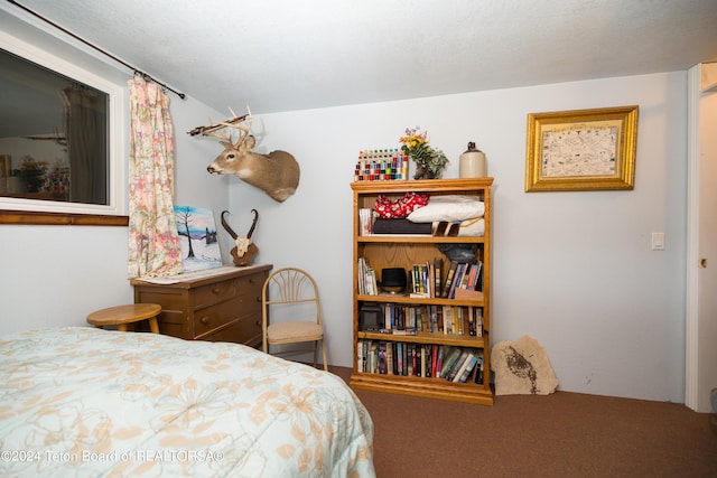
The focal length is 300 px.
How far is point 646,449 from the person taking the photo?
165cm

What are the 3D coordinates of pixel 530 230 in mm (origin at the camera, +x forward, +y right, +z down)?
(2297, 1323, -69)

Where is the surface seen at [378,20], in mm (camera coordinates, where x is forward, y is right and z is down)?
(1527, 100, -1118)

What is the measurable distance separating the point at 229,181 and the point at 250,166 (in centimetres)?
66

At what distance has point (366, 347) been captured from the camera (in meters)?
2.37

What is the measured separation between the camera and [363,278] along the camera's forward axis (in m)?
2.35

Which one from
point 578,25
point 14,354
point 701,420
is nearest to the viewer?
point 14,354

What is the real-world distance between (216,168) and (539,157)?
2.42m

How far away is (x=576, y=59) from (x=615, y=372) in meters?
2.19

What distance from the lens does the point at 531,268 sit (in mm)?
2303

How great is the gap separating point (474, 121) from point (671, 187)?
4.64ft

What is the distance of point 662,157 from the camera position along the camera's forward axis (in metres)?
2.08

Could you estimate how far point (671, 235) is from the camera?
2090mm

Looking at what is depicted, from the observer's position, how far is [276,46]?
1.74 metres

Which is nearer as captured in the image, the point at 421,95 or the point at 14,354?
the point at 14,354

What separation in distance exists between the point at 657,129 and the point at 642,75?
39 centimetres

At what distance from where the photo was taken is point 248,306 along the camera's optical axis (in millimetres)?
2496

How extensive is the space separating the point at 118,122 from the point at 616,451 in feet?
11.7

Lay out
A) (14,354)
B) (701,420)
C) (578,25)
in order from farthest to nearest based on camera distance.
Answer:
1. (701,420)
2. (578,25)
3. (14,354)

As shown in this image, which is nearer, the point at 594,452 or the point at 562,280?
the point at 594,452

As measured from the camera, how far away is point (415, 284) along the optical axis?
2287mm

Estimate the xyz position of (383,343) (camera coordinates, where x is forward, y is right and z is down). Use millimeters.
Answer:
(2365, 200, 826)
